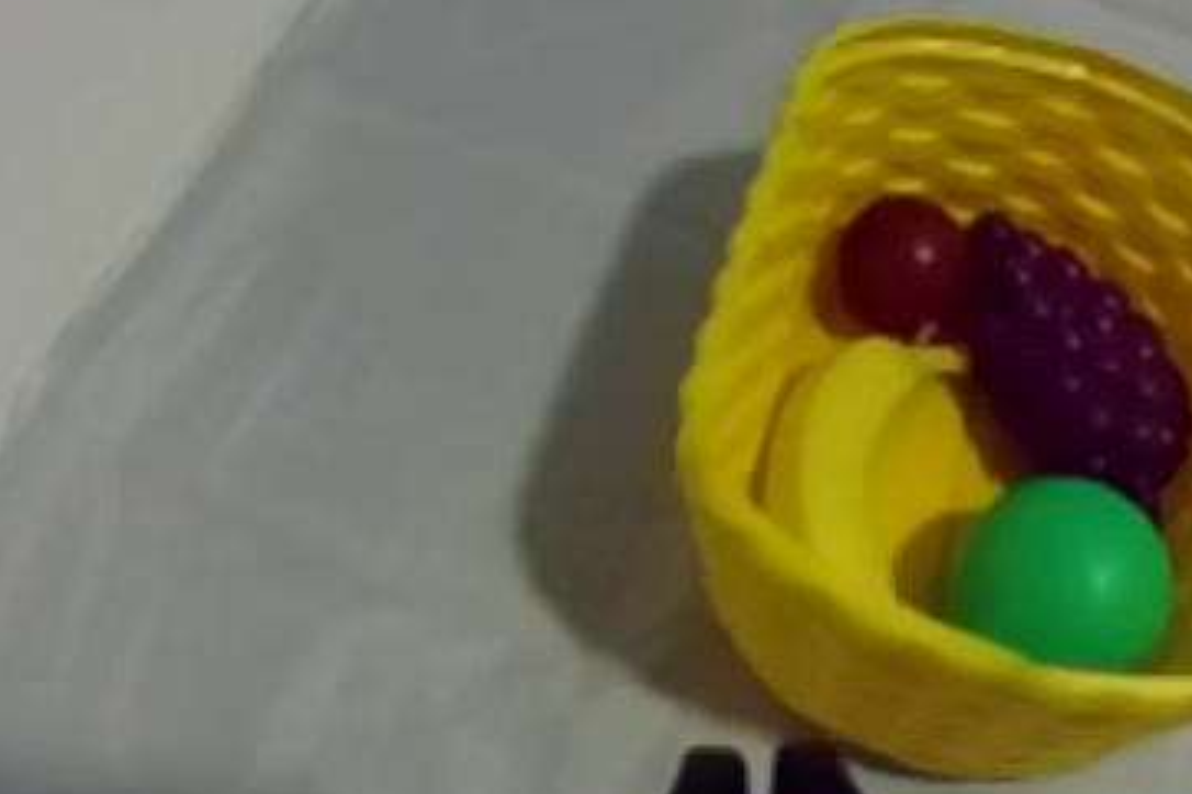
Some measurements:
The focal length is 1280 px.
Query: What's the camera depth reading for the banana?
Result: 403 millimetres
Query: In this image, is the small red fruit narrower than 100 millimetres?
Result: Yes
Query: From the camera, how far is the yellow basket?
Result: 298 millimetres
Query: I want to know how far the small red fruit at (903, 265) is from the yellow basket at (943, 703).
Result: 186 millimetres
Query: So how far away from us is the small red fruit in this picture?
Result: 435 millimetres
